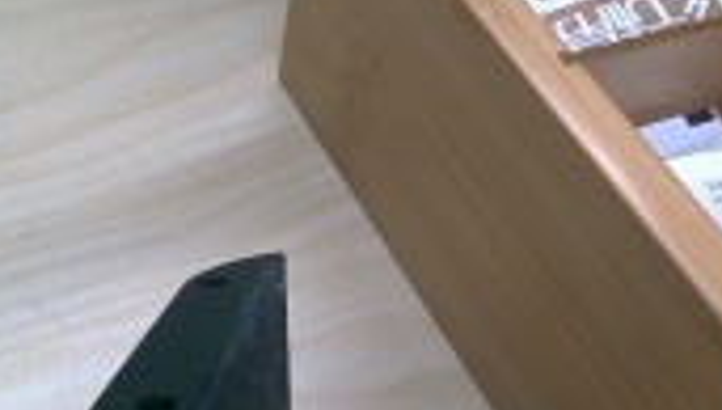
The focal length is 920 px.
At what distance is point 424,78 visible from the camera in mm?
190

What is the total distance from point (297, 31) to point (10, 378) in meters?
0.108

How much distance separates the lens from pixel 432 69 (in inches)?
7.34

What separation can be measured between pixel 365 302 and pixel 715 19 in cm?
9.8

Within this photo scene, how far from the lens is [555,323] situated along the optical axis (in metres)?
0.171

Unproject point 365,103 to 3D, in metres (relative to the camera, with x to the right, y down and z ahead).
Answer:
(0.001, -0.023, 0.216)

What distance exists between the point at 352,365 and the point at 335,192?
0.050m

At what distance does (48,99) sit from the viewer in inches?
9.31

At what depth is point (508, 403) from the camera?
0.193 m

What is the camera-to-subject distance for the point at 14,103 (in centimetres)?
23.4

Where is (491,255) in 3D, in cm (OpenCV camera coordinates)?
(2.7, 1.0, 18.4)

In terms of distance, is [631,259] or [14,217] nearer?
[631,259]

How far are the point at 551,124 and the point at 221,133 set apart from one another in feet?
0.350

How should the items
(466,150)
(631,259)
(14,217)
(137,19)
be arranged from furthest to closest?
(137,19) > (14,217) > (466,150) > (631,259)

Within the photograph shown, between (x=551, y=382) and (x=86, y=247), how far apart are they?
0.350 ft

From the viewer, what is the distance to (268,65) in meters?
0.258

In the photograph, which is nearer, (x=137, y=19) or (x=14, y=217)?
(x=14, y=217)

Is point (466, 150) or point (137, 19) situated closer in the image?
point (466, 150)

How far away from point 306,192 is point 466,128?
2.47 inches

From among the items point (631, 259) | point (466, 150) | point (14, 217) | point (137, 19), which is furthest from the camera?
point (137, 19)

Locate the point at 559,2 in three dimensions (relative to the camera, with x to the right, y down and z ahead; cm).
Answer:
(4.2, -4.2, 19.2)

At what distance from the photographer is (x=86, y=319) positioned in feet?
0.650

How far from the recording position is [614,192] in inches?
5.77
